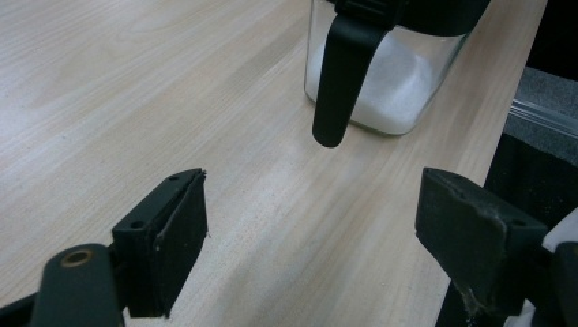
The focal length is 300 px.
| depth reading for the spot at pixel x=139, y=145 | 17 centimetres |
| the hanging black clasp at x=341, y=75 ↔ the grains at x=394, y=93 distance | 4 centimetres |
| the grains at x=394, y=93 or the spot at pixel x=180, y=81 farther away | The spot at pixel x=180, y=81 |
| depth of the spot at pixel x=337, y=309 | 12 centimetres |
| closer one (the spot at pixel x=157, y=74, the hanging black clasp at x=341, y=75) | The hanging black clasp at x=341, y=75 |
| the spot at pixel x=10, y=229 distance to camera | 14 centimetres |
